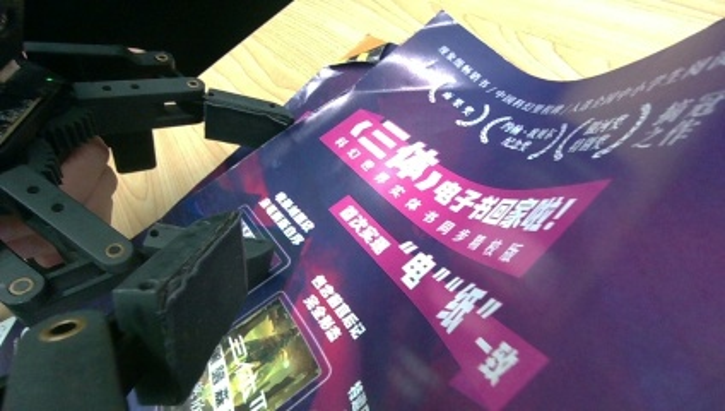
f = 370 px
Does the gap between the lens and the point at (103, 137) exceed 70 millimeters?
yes
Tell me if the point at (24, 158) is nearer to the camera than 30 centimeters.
yes
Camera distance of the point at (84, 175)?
approximately 15.4 centimeters
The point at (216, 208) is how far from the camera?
approximately 17.0 centimeters
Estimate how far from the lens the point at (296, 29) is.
approximately 30.2 centimeters
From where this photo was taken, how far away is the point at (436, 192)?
approximately 13.8 centimeters
